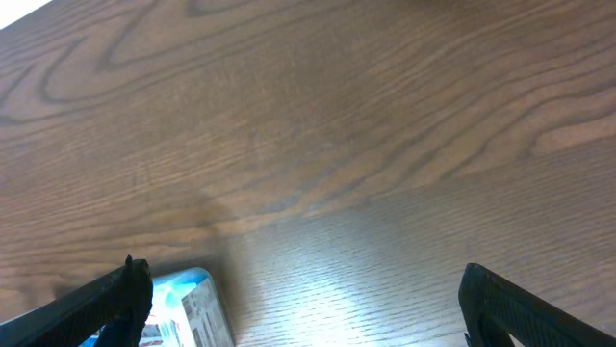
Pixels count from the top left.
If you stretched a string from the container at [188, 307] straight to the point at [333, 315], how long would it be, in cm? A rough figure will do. 15 cm
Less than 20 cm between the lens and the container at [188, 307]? nope
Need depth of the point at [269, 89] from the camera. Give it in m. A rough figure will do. 0.33 m
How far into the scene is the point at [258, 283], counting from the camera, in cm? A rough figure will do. 35 cm
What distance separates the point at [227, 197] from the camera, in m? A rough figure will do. 0.35 m
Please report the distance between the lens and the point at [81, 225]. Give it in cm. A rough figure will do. 41 cm
